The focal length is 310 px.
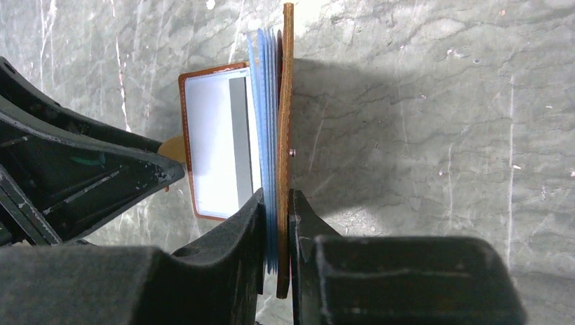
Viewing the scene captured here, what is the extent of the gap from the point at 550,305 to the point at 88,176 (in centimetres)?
24.0

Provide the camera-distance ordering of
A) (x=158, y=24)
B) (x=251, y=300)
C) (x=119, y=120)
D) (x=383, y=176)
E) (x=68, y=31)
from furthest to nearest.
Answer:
(x=68, y=31) > (x=119, y=120) > (x=158, y=24) > (x=383, y=176) > (x=251, y=300)

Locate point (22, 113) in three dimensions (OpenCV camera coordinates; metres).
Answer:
(-0.135, -0.025, 0.154)

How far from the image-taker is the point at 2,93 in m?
0.182

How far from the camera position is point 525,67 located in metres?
0.115

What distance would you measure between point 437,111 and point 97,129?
212 millimetres

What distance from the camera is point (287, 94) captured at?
0.113m

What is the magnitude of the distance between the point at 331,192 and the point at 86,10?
285 mm

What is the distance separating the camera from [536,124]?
11.6 centimetres

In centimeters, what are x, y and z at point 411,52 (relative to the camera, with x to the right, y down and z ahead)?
(5.7, -5.0, 13.6)

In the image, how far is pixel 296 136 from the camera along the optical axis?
0.583 ft

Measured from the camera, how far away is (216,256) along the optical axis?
71mm

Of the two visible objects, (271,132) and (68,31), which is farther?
(68,31)

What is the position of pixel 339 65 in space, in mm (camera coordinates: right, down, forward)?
(27, -50, 156)

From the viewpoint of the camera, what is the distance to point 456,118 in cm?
13.1

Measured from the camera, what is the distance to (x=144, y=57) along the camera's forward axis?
0.245 m

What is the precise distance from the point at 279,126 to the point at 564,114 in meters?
0.107

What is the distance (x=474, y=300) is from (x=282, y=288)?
95 millimetres

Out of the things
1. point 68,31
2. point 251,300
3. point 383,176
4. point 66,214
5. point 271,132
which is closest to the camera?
point 251,300

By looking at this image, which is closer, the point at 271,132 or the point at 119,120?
the point at 271,132

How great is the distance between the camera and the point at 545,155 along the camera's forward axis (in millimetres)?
116

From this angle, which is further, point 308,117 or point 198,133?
point 198,133
